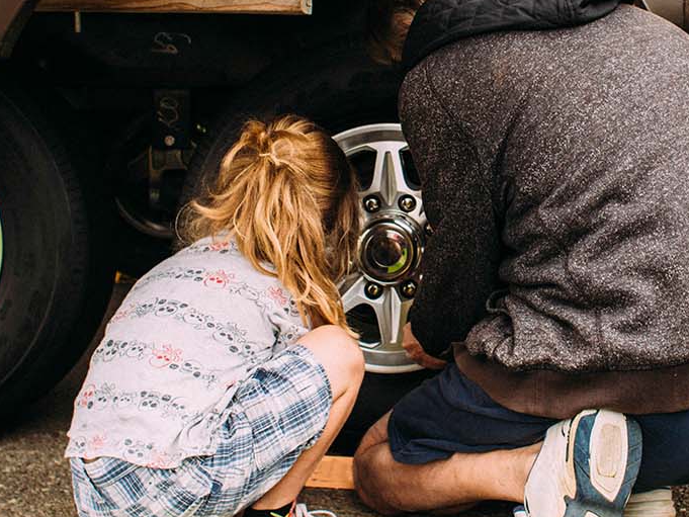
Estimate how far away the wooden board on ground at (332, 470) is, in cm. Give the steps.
Endpoints: (305, 483), (354, 482)
Real size ~ 10.8 cm
Size in pixels = sqrt((354 - 305)**2 + (483 - 482)**2) = 49 px
Focal length ~ 1280 px
Depth = focal length * real size / size in pixels = 1280 * 10.8 / 49 = 282.1 cm
